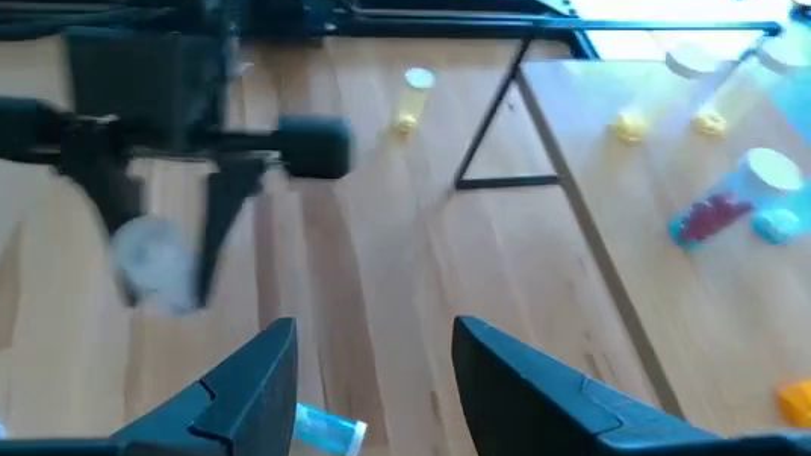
> Sideways and up-down adjustment to point the claw at the white cap at pixel 692,62, in inches? Reply in plain English.
7.7 inches right and 2.4 inches up, roughly.
> How far the fingers are from the light blue bottle at pixel 783,220, in inches? Reply in plain English.
Roughly 12.4 inches.
> In the approach direction, what's the distance between the fingertips and the white cap at pixel 692,62, in inches? Reply in plain English.
Approx. 8.2 inches.
